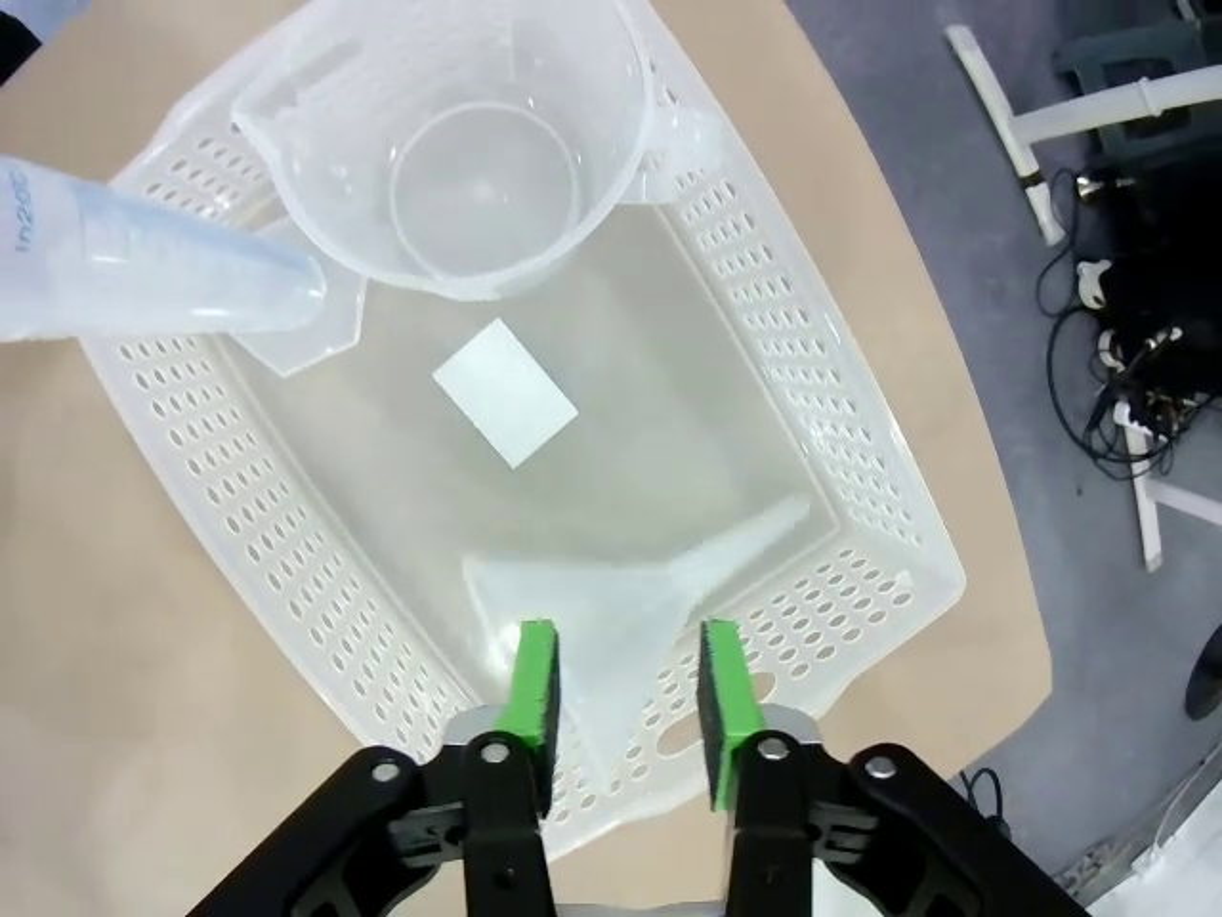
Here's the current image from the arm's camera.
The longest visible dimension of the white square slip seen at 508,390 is 5 centimetres.
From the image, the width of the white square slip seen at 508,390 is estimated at 3 centimetres.
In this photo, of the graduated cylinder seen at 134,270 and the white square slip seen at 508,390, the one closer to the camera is the graduated cylinder.
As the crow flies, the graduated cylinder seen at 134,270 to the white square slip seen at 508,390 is 17 centimetres.
